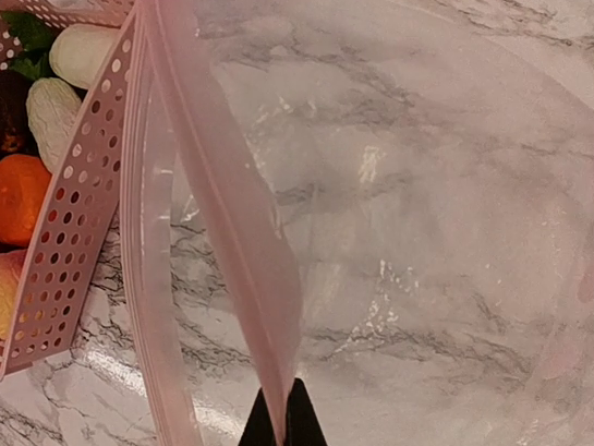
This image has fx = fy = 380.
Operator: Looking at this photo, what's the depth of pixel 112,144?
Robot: The depth is 23.2 cm.
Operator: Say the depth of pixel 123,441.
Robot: About 25.2 cm from the camera.
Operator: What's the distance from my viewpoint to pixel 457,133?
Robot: Around 23.7 cm.
